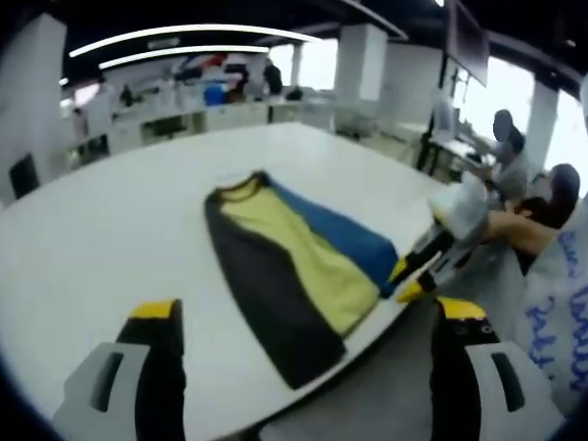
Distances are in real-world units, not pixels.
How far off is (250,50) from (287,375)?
820.0 cm

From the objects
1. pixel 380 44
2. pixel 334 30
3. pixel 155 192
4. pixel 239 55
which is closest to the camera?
pixel 155 192

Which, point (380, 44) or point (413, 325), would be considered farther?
point (380, 44)

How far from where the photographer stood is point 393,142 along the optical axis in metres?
4.247

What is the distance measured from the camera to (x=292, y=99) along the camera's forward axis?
114.28 inches

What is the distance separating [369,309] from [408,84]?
17.708ft

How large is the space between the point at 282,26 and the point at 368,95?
319.1cm

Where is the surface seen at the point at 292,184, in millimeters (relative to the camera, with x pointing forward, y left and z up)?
(619, 5, 104)

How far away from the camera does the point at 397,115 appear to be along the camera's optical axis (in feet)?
14.300

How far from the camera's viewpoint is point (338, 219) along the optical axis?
452 millimetres

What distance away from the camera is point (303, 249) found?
0.397m

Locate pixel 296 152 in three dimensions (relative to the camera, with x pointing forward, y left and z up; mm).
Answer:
(848, -9, 273)

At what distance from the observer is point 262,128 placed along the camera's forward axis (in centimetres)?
117.9

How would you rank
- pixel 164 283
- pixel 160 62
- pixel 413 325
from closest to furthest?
1. pixel 413 325
2. pixel 164 283
3. pixel 160 62

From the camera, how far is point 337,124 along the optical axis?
348.1cm

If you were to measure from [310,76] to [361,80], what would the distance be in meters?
2.495

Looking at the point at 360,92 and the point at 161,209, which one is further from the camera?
the point at 360,92

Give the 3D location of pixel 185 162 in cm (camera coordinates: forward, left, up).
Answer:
(71.3, 40.5, 20.8)

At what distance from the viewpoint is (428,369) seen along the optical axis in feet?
0.678

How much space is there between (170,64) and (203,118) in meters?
5.303

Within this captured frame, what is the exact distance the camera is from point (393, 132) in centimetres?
461.0

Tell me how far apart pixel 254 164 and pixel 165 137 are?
278.4cm

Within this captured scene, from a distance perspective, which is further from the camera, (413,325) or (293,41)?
(293,41)
